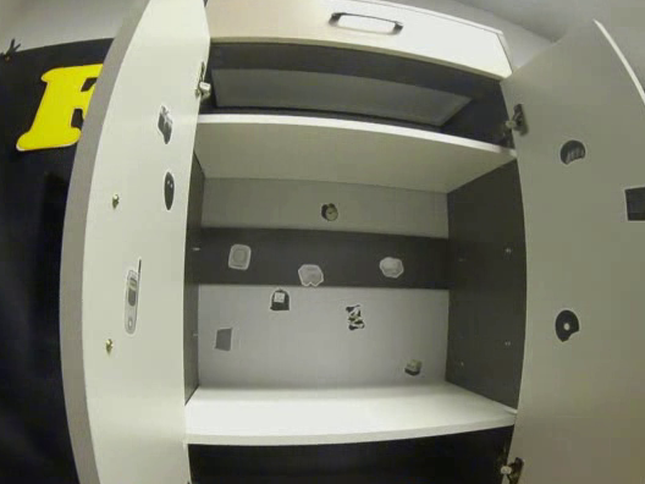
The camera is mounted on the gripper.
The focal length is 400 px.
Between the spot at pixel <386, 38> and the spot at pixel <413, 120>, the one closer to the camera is the spot at pixel <386, 38>.
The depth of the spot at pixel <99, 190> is 19.5 cm.
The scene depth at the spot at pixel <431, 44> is 55.8 cm.
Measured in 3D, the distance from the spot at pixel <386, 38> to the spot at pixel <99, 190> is 53.5 cm.
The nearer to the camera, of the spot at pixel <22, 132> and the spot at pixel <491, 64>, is the spot at pixel <491, 64>.
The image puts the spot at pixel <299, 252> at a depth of 73.5 cm.
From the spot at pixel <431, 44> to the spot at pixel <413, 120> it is 24.7 cm.
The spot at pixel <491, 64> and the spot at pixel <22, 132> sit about 103.9 cm from each other.
